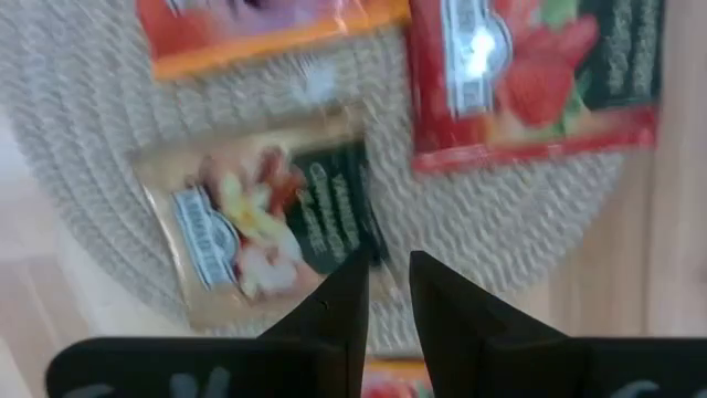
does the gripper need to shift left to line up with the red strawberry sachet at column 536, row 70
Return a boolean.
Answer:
false
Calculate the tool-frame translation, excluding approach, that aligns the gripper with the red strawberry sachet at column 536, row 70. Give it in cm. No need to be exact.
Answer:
right: 4cm, up: 5cm
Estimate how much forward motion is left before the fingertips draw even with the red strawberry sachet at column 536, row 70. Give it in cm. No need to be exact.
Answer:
approx. 1cm
